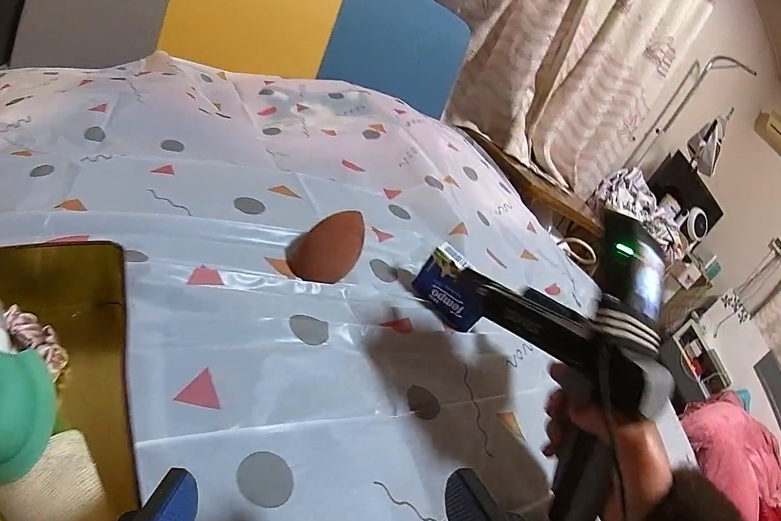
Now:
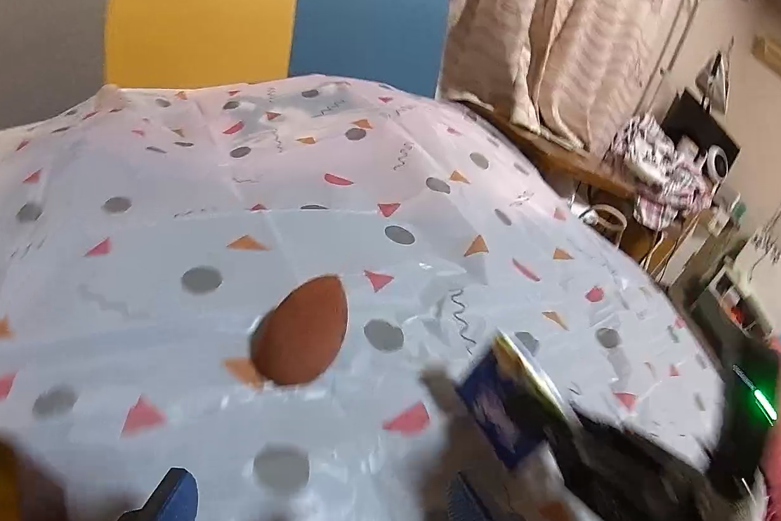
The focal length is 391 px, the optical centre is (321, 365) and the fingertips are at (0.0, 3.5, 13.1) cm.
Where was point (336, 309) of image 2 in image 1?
[358, 235]
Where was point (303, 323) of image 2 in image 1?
[334, 239]
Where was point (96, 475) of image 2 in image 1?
[163, 303]
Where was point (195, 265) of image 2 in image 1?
[243, 196]
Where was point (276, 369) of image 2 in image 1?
[308, 268]
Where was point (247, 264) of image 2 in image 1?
[284, 203]
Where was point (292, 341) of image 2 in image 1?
[324, 250]
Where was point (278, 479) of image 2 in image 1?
[305, 334]
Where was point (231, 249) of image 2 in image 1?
[272, 191]
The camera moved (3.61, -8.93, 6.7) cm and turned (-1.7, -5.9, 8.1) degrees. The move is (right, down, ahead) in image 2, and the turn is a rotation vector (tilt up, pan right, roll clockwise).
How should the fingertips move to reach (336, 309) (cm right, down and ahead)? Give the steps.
In image 1: (358, 235)
Lens distortion: too large to triangulate
Depth by eye ≈ 23.2 cm
Right of the camera = (x − centre x) × depth ÷ focal length = (336 − 321) × 23.2 ÷ 391 = 0.9 cm
Down from the camera = (y − centre y) × depth ÷ focal length = (309 − 365) × 23.2 ÷ 391 = -3.3 cm
From the fingertips = (right, down, depth) − fingertips = (0.9, -3.3, 23.2) − (0.0, 3.5, 13.1) = (0.9, -6.8, 10.1) cm
If I closed now, would that point be between the fingertips? no
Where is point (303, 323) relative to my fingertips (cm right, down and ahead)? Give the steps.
In image 1: (334, 239)
Lens distortion: too large to triangulate
Depth by eye ≈ 22.6 cm
Right of the camera = (x − centre x) × depth ÷ focal length = (303 − 321) × 22.6 ÷ 391 = -1.0 cm
Down from the camera = (y − centre y) × depth ÷ focal length = (323 − 365) × 22.6 ÷ 391 = -2.4 cm
From the fingertips = (right, down, depth) − fingertips = (-1.0, -2.4, 22.6) − (0.0, 3.5, 13.1) = (-1.0, -5.9, 9.5) cm
If I closed now, would that point be between the fingertips? no
